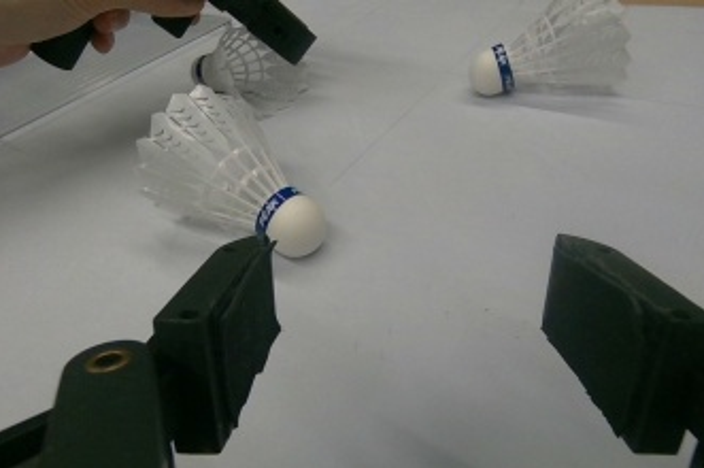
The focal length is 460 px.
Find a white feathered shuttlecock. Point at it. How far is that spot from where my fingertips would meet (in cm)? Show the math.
Where the fingertips would meet: at (410, 282), depth ≈ 11.2 cm
White feathered shuttlecock: at (241, 69), depth ≈ 30.3 cm
Forward = object depth − fingertip depth = 30.3 − 11.2 = 19.1 cm
Right of the fingertips ≈ -9.6 cm
Down from the fingertips ≈ -12.9 cm
Distance = √(forward² + right² + down²) = √(19.1² + (-9.6)² + (-12.9)²) = 25.0 cm
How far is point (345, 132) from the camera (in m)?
0.267
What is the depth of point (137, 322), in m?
0.182
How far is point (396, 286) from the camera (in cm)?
17.9
